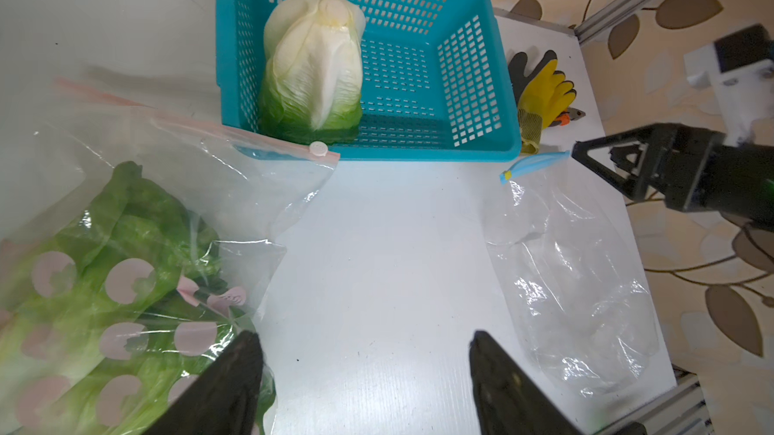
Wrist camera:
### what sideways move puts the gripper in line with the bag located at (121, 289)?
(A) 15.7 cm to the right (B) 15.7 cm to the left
B

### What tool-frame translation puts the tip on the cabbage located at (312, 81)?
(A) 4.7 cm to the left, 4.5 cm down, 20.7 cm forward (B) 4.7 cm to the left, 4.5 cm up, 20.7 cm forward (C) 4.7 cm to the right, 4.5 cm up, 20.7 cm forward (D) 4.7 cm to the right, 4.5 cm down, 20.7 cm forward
B

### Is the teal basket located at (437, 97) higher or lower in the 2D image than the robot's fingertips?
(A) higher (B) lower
A

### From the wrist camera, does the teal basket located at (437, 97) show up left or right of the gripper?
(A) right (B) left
A

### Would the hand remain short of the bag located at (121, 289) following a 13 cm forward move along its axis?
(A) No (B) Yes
A

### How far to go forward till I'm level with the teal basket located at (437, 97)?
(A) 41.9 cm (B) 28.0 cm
A

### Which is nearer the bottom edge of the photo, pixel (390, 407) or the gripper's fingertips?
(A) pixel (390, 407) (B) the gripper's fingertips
A

